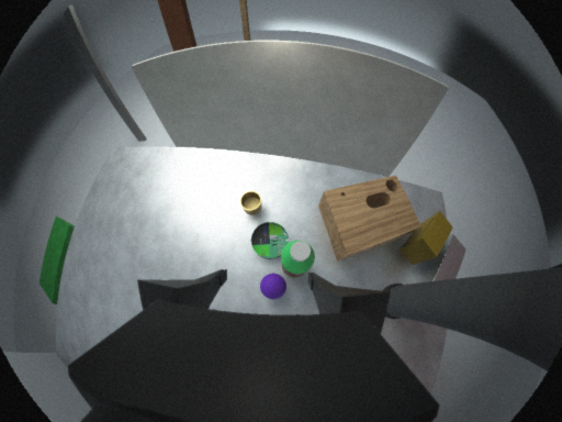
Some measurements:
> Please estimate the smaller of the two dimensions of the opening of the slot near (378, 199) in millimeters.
34
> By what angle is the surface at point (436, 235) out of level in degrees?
0
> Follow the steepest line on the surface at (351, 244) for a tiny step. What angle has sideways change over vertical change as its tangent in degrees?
89
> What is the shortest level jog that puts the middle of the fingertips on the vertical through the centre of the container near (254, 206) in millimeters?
211
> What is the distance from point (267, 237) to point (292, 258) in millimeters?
168
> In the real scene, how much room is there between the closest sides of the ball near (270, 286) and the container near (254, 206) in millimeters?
155
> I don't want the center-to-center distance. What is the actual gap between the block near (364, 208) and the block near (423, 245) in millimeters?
12
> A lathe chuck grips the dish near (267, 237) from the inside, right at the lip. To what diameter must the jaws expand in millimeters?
86
